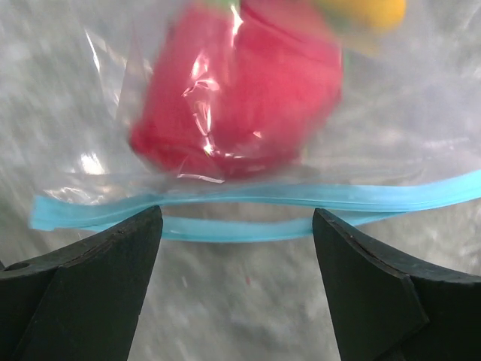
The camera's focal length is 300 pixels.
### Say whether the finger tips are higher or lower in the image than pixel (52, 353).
higher

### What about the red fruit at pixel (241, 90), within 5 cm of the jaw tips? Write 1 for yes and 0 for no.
0

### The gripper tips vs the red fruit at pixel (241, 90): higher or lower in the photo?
lower

